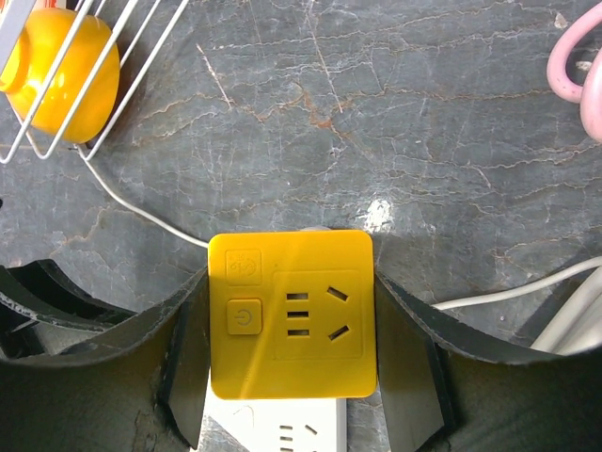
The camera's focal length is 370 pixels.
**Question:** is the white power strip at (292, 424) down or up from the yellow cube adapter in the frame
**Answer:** down

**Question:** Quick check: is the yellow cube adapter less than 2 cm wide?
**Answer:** no

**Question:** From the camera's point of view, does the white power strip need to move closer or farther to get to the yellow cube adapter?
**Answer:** closer

